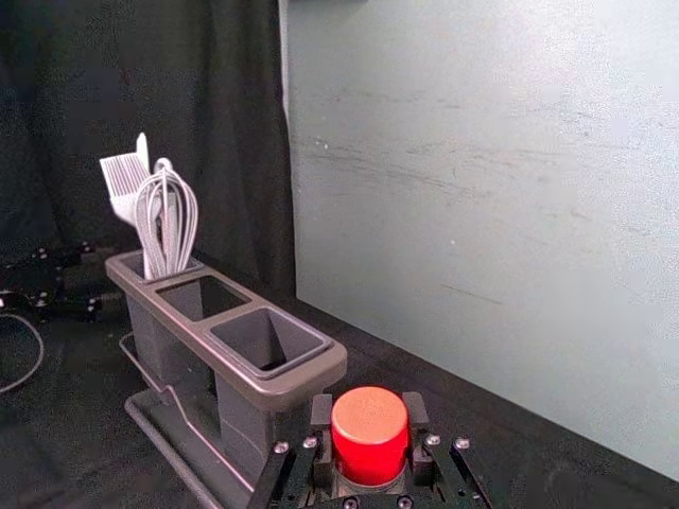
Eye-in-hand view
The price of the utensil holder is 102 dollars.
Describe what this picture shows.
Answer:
A robot gripper holds a red cylindrical object near a dark utensil holder with a whisk and other light utensils in one compartment, beside a scuffed pale gray panel and a black curtain.
Judging from the image, how far is pixel column 173, row 163 from pixel column 42, row 305 in millimeters? Answer in a sentence.
Answer:
Between pixel column 173, row 163 and pixel column 42, row 305, the distance is 560 mm.
Distance from pixel column 503, row 456 to the red cap at pixel column 368, row 428 in millimeters? Answer in a sentence.
Answer:
The actual distance between the red cap at pixel column 368, row 428 and pixel column 503, row 456 is close to 298 mm.
Tell me the distance between the camera and pixel column 46, row 154. Report lengths in millimeters. Answer in a sentence.
Answer:
Looking through the camera, pixel column 46, row 154 is about 745 mm away.
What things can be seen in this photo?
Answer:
A utensil holder, a whisk and other light-colored utensils, a red cylindrical object, gripper jaws, a dark curtain and a pale gray panel.
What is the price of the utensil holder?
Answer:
The utensil holder costs 102 dollars.
